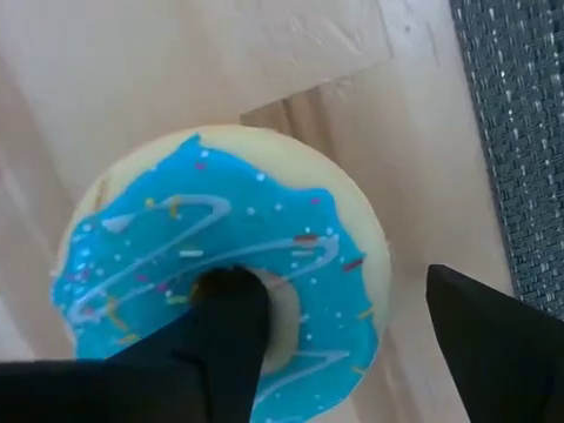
(1) up or down in the picture so the gripper points at the tiny blue donut
Solution: up
(2) Horizontal alignment with the tiny blue donut requires moving which way, left or right?
Solution: left
